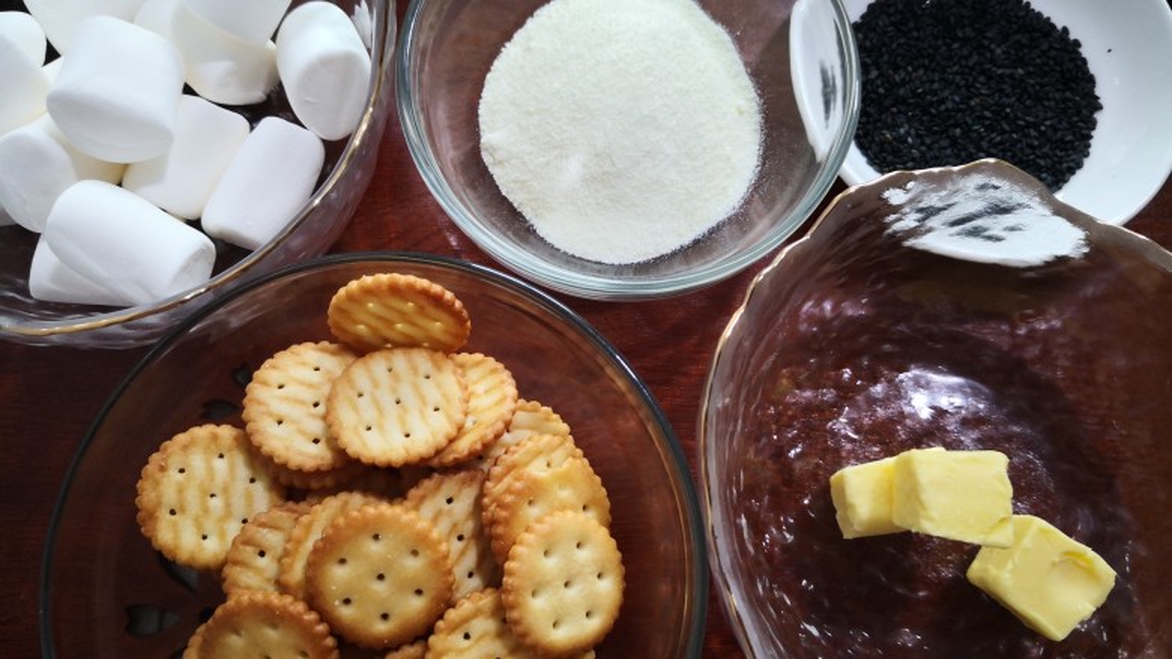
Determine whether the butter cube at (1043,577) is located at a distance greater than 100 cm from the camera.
No
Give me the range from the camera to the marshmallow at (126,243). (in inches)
16 in
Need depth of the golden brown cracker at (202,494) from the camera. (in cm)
41 cm
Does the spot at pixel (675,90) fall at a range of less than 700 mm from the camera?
Yes
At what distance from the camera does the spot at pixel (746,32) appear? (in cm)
46 cm
